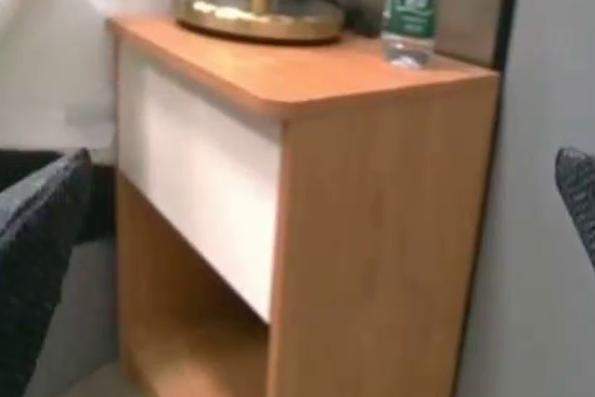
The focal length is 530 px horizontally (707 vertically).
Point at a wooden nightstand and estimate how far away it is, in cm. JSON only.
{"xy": [362, 247], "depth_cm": 54.3}
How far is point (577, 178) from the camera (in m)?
0.12
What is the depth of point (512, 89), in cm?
62.1
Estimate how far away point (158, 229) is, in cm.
85.2
